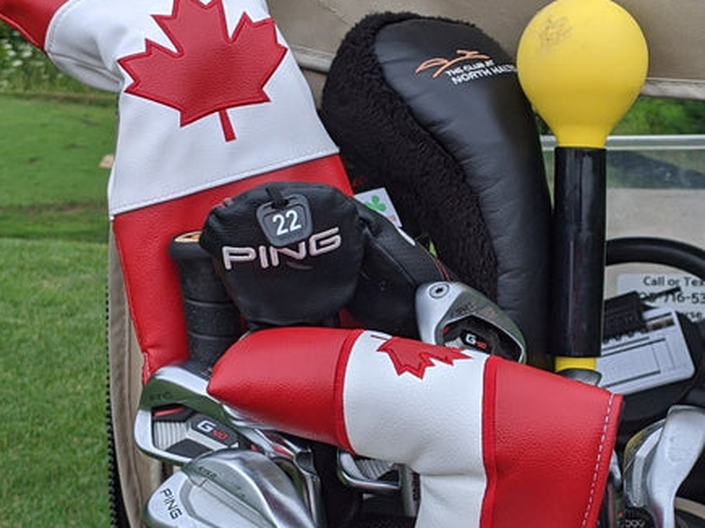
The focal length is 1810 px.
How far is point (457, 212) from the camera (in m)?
1.216
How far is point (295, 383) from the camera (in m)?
1.052
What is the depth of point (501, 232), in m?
1.203
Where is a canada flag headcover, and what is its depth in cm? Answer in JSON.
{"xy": [162, 62], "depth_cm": 117.1}
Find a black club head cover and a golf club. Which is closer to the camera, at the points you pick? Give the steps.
Black club head cover: at (451, 153), depth ~ 120.7 cm
Golf club: at (665, 491), depth ~ 107.2 cm
Comparison: 107.2 < 120.7
Closer to the camera: golf club
